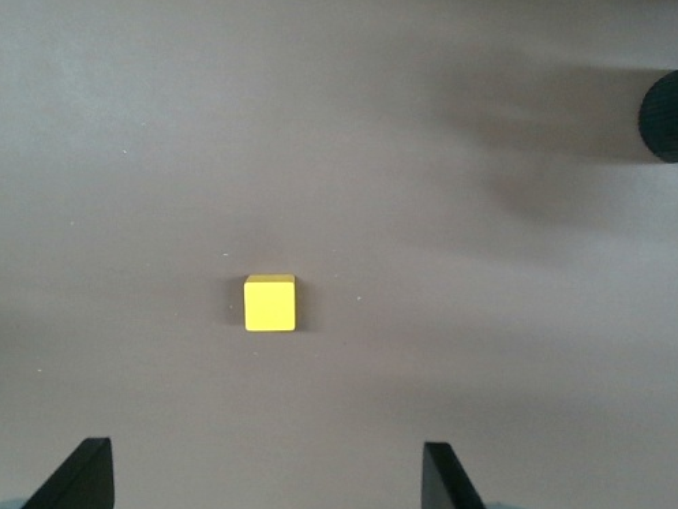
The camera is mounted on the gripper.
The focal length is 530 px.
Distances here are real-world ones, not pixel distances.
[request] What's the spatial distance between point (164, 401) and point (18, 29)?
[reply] approx. 42.0cm
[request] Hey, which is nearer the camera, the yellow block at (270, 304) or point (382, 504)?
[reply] the yellow block at (270, 304)
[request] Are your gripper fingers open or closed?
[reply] They are open, with a wide gap between them.
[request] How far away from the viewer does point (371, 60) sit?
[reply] approx. 54.3cm
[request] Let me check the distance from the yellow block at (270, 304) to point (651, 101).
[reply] approx. 43.2cm
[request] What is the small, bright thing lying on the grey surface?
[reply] A yellow block
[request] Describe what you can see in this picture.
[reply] A small yellow block sits on a plain grey surface between and beyond two dark gripper fingers, with a dark rounded object partly in view at the right edge.
